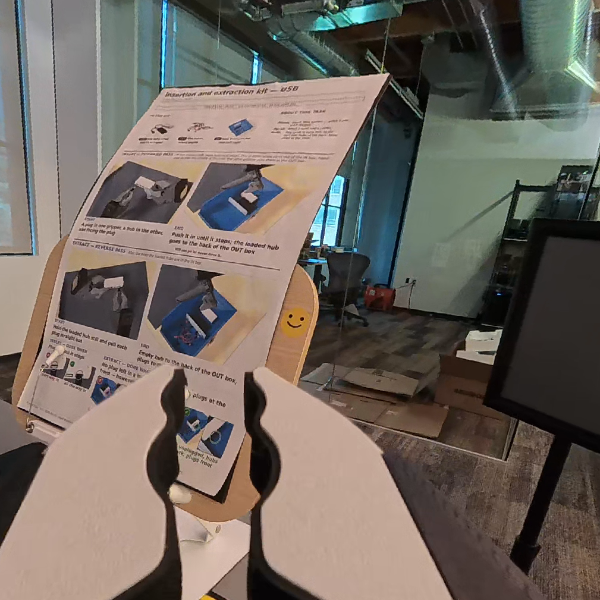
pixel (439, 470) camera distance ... 2.39 m
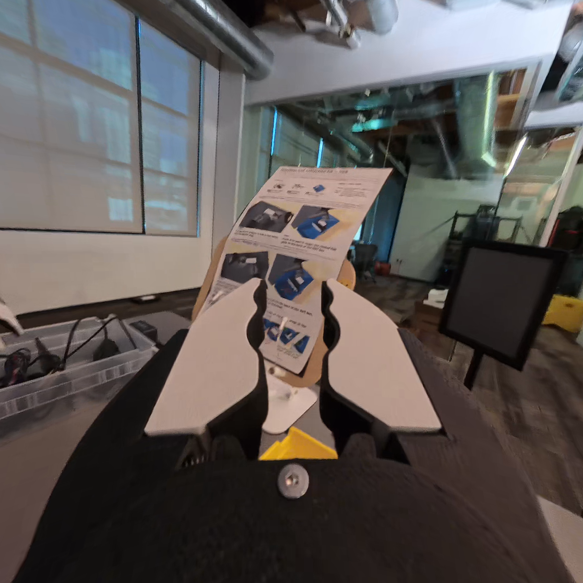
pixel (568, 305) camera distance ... 3.87 m
